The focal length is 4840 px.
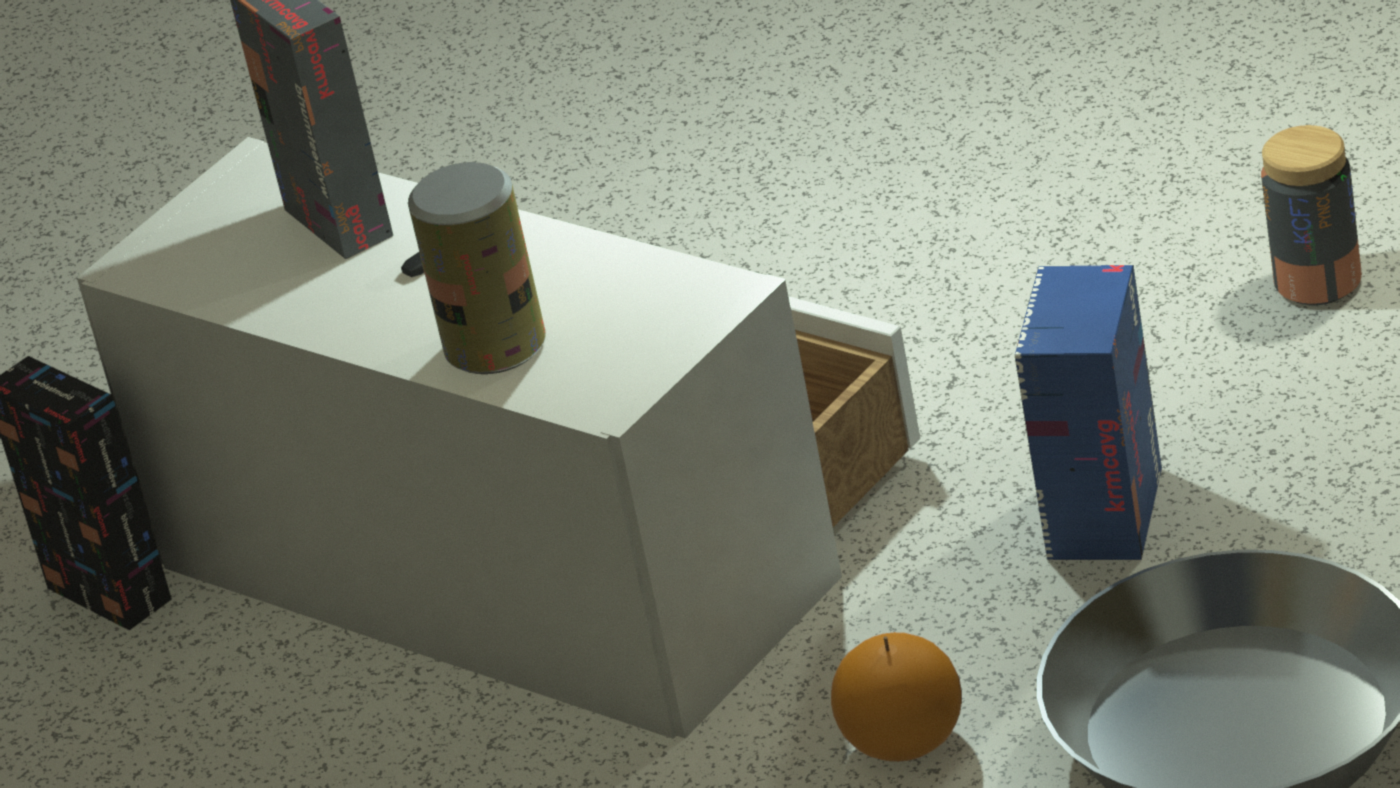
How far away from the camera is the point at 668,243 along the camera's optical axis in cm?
357.4

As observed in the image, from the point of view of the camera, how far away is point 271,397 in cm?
315.5

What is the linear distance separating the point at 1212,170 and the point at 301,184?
0.72 m

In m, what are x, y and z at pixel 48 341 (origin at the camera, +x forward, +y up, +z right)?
(3.607, 0.039, -0.486)

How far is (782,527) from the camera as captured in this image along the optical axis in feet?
10.30

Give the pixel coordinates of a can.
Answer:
[477,267]

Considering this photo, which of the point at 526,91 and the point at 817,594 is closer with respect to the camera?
the point at 817,594

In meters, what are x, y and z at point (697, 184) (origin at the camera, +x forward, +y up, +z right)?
(3.633, 0.157, -0.002)

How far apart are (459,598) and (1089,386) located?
43.4 cm

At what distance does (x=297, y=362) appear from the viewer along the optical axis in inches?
122.66

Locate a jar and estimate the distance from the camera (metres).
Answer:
[1310,215], 3.323 metres

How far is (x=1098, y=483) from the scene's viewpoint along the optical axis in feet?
10.31

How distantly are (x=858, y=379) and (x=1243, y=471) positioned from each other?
0.27m

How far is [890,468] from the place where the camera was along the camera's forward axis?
10.754ft

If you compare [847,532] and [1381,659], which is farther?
[847,532]

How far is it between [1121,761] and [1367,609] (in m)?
0.19

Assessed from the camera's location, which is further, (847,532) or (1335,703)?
(847,532)

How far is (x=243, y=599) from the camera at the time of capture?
10.843 ft

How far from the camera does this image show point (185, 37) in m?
3.94
